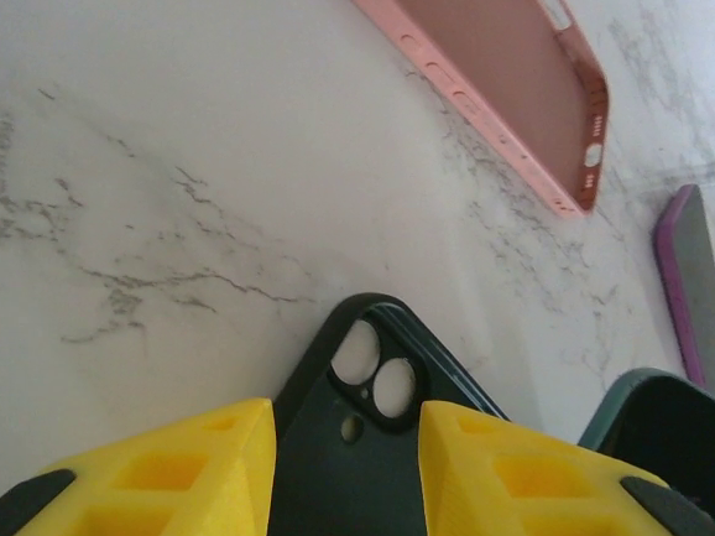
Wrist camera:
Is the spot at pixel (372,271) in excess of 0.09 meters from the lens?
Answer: Yes
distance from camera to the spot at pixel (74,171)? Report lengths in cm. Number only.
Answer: 8.5
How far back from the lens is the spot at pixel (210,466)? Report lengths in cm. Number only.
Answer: 6.6
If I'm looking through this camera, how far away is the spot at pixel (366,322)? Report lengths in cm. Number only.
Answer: 12.8
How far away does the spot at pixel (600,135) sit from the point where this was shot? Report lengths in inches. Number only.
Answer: 8.7
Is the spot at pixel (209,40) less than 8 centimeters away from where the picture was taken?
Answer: No
